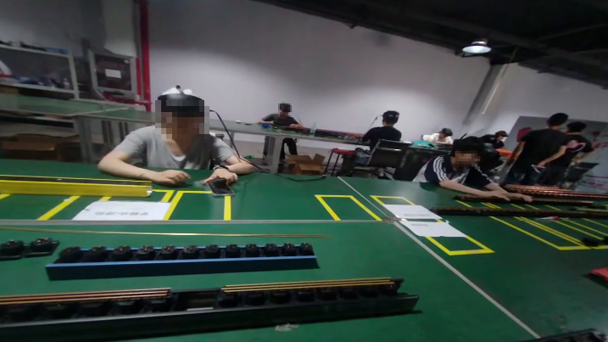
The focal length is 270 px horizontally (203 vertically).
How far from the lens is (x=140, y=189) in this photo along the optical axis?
0.956 m

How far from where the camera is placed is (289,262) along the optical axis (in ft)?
2.023

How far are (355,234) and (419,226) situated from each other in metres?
0.312

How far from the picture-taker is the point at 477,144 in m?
1.784

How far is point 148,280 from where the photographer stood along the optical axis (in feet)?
1.797

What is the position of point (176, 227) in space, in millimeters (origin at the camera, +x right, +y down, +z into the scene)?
(-336, 201, 711)

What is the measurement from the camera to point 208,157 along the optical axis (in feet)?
5.005

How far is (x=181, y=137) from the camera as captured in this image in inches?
53.67

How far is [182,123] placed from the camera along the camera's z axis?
130.9cm

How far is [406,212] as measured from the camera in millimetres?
1099

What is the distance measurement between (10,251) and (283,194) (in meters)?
0.769

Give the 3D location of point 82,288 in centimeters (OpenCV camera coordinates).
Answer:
(-42.1, 29.8, 50.5)

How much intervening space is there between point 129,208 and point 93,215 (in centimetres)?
9.6

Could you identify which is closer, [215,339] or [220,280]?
[215,339]

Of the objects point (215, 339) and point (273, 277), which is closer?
point (215, 339)

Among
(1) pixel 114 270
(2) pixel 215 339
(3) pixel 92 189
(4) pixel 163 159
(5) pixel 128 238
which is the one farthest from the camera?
(4) pixel 163 159

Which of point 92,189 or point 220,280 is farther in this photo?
point 92,189

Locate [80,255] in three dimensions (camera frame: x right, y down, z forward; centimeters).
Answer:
(-44.2, 22.4, 53.1)

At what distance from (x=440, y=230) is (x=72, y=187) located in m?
1.294

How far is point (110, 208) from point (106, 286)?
1.331 feet

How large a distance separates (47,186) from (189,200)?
0.427 m

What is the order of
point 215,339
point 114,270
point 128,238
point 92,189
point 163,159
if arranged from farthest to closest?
point 163,159
point 92,189
point 128,238
point 114,270
point 215,339

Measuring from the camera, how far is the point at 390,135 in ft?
11.838
